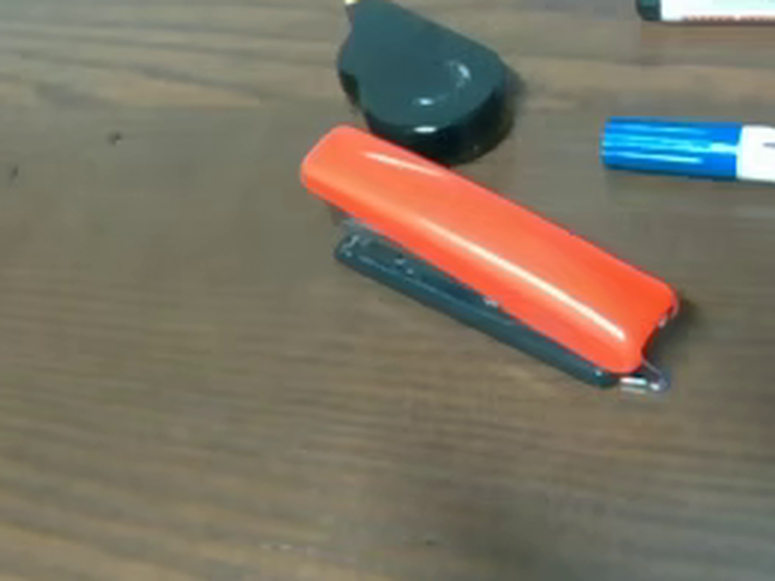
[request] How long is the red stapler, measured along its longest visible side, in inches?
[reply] 3.9 inches.
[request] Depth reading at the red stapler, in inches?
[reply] 9.4 inches.
